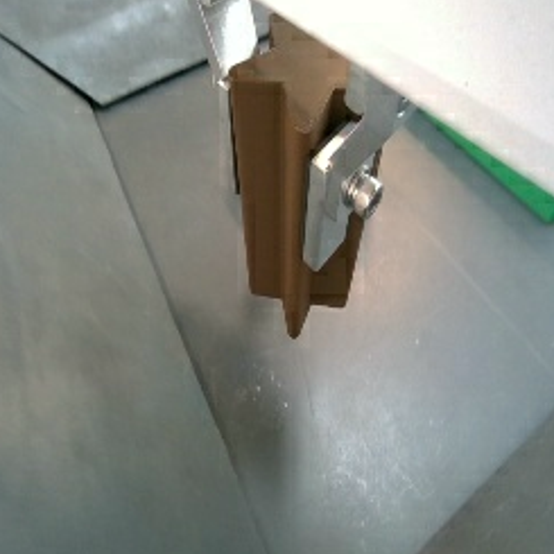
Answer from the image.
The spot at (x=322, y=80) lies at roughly 4.4in from the camera.
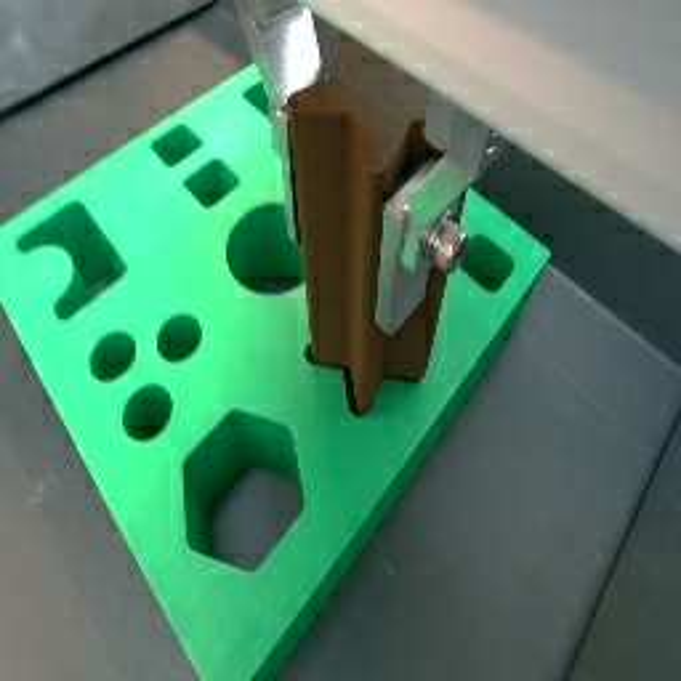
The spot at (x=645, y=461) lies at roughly 9.2in from the camera.
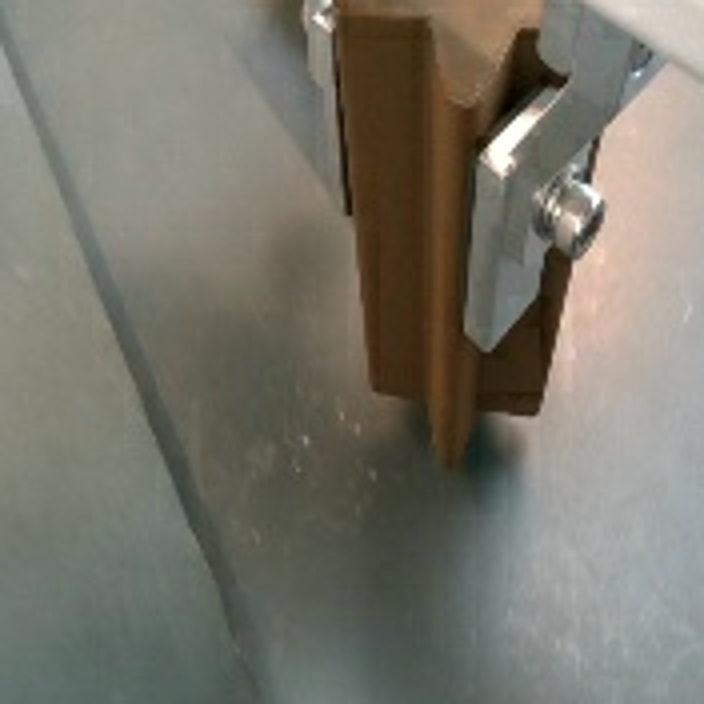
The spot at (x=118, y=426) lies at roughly 7.6in from the camera.
